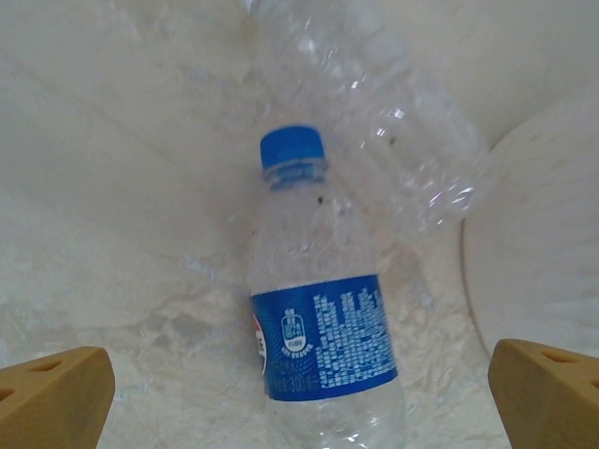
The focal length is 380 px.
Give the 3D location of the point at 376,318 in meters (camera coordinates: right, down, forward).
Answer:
(0.030, 0.037, 0.149)

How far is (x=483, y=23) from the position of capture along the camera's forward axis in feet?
0.883

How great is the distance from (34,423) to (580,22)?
1.330 feet

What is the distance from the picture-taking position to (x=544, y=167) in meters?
0.181

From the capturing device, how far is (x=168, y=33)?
0.666 ft

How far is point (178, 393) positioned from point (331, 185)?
117 millimetres

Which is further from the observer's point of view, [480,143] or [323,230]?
[480,143]

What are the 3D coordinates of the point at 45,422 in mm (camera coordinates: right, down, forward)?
(-48, 38, 71)

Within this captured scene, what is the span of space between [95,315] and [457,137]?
0.592 feet

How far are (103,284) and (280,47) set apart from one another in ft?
0.458

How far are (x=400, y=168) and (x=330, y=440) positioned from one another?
0.113m

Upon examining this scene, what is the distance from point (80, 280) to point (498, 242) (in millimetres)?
205

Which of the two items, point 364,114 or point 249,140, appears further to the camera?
point 249,140

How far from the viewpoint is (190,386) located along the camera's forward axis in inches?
6.81

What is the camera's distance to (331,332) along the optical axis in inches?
5.56

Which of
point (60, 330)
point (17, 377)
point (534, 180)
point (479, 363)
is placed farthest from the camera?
point (479, 363)

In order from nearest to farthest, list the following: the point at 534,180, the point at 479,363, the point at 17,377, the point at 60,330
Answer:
the point at 17,377 < the point at 60,330 < the point at 534,180 < the point at 479,363

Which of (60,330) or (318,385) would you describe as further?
(60,330)

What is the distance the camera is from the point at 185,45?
20.5 cm

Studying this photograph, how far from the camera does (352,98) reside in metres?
0.170

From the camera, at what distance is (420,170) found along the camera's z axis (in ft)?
0.547

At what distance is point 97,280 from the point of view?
17.1 centimetres

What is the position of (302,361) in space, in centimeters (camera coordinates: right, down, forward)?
(0.1, 5.1, 14.1)
